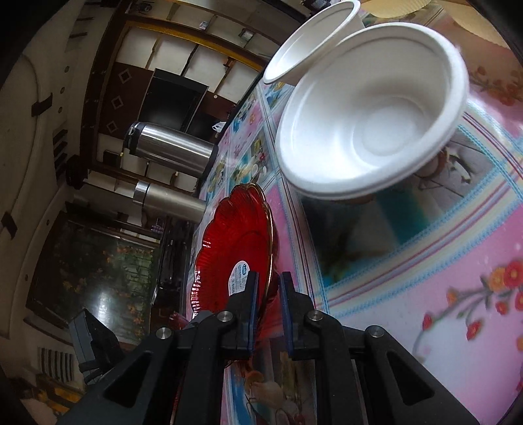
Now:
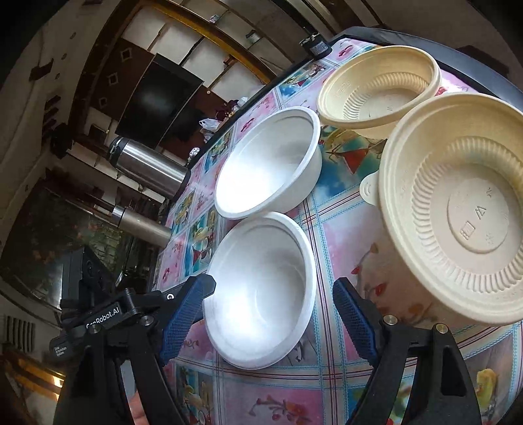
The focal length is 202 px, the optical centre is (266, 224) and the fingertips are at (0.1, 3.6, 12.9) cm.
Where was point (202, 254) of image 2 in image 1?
[253, 181]
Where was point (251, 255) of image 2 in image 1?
[336, 96]
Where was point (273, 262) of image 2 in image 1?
[364, 104]
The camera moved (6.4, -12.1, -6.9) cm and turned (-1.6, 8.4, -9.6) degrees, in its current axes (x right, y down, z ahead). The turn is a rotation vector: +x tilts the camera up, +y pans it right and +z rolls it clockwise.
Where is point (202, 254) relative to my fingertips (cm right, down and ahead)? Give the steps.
In image 1: (253, 181)
Lens distortion: small
Corrected for the turn = (253, 181) rotated by (1.6, -8.4, 9.6) degrees = (231, 170)
Parallax in y = 170 - 254 = -84 px
Pixels from centre = 170 - 224 = -54 px
Depth = (focal length × move down - pixels from centre × move ahead) / parallax = (202 × (-12.1) - (-54) × (-6.9)) / (-84) = (-2444.2 - 372.6) / (-84) = -2816.8 / (-84) = 33.5 cm
Right of the camera ≈ -11.1 cm
Down from the camera ≈ 5.1 cm
Offset = (right, down, depth) - fingertips = (-11.1, 5.1, 33.5) - (0.1, 3.6, 12.9) = (-11.2, 1.5, 20.6) cm
Would the fingertips close on that exact spot? no
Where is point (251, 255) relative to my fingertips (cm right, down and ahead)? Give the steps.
In image 1: (336, 96)
Lens distortion: too large to triangulate
Depth by eye ≈ 19.5 cm
Right of the camera = (x - centre x) × depth / focal length = (251 - 266) × 19.5 / 202 = -1.4 cm
Down from the camera = (y - centre y) × depth / focal length = (255 - 224) × 19.5 / 202 = 3.0 cm
Offset = (right, down, depth) - fingertips = (-1.4, 3.0, 19.5) - (0.1, 3.6, 12.9) = (-1.5, -0.6, 6.6) cm
Would the fingertips close on that exact spot? no
